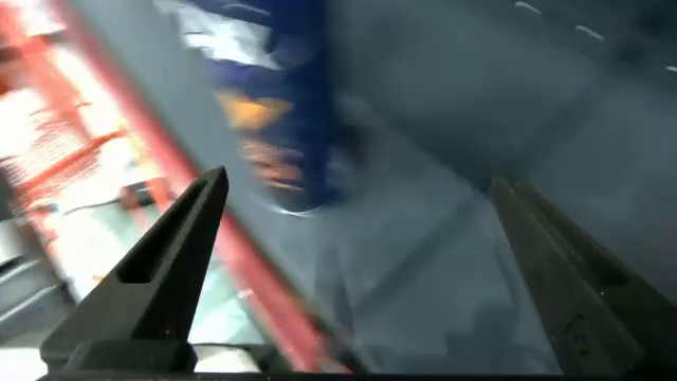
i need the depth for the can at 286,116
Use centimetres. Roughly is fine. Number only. 15
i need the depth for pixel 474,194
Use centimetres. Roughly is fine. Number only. 24
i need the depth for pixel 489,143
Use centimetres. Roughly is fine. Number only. 27
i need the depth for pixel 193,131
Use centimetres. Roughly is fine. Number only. 29
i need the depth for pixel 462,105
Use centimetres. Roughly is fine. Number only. 29
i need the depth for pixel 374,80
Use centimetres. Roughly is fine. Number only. 31
